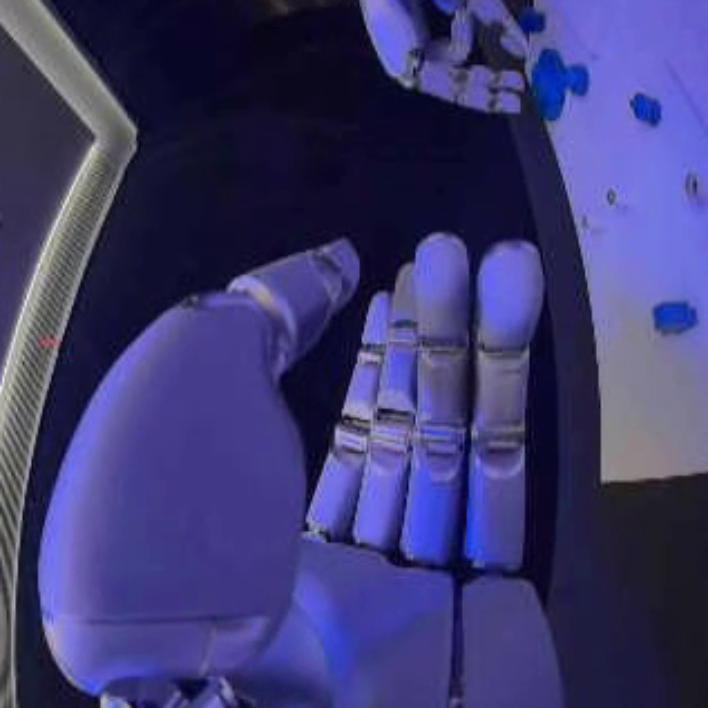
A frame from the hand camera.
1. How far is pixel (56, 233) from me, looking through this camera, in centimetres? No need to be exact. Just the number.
89
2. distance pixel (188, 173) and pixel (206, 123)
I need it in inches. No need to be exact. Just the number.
10
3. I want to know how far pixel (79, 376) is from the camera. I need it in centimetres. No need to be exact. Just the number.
86
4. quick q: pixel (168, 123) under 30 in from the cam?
nope
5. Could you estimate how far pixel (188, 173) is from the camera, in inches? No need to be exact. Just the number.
41
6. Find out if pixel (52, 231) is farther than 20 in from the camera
yep
